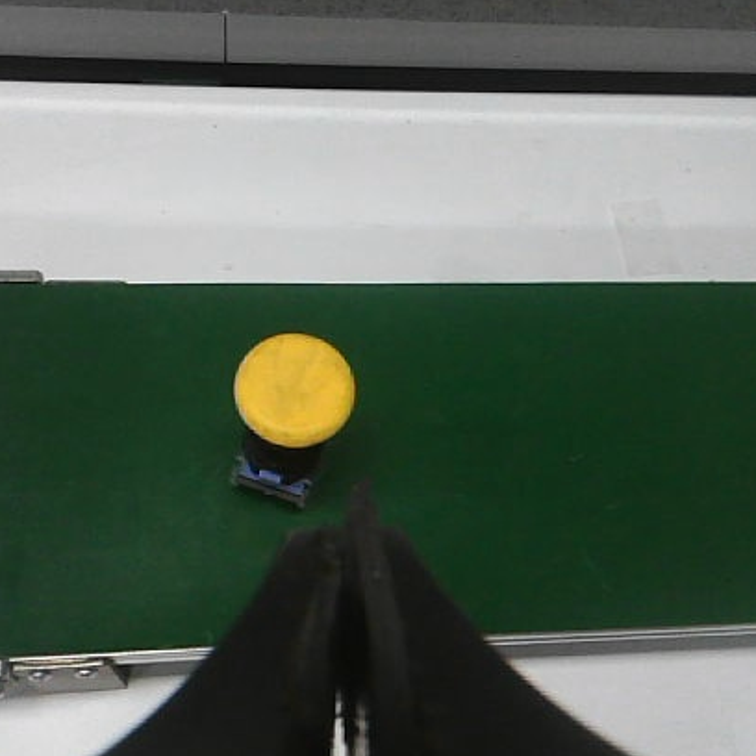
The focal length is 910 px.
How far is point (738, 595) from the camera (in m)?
0.346
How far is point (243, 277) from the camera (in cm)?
45.9
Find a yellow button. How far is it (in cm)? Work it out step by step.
Location: (291, 386)
Endpoints: (234, 390), (354, 390)
Span in the image = 354 - 234 = 120 px
Actual span ≈ 3.9 cm
Distance from the camera = focal length * actual span / span in the image = 910 * 3.9 / 120 = 29.6 cm
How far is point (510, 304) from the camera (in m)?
0.391
